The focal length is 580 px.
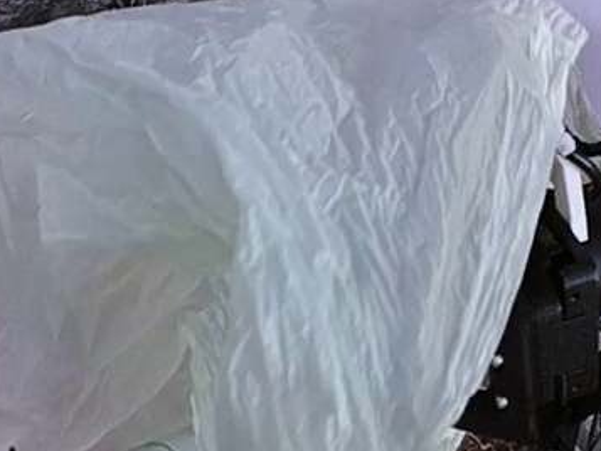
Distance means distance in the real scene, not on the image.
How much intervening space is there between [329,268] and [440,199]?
2.5cm

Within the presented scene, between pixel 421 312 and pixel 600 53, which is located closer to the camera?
pixel 421 312

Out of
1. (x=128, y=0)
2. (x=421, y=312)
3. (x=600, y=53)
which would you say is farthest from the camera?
(x=600, y=53)

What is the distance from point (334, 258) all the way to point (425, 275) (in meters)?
0.017

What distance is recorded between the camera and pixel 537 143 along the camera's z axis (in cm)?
11.5

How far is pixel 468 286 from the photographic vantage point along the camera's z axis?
0.347 feet

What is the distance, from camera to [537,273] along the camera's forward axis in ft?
0.586

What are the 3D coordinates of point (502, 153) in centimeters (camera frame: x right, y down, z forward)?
(4.1, -1.4, 11.3)

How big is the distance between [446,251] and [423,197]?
0.011m

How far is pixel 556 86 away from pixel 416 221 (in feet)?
0.164

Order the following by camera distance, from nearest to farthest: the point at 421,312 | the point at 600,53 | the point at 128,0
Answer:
1. the point at 421,312
2. the point at 128,0
3. the point at 600,53

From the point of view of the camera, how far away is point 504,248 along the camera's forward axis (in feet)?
0.358

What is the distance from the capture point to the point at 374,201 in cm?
11.0

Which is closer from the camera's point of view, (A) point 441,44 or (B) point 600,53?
(A) point 441,44

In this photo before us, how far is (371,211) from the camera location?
4.30 inches

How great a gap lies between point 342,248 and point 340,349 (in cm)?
1.9

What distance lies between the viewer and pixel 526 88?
0.383ft

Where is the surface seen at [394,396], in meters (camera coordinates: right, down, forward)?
(0.017, 0.031, 0.101)

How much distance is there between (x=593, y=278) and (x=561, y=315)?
1.6 centimetres

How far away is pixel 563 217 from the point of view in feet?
0.623

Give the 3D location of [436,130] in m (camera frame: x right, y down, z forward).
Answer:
(0.027, -0.019, 0.112)

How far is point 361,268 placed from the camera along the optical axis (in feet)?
0.350
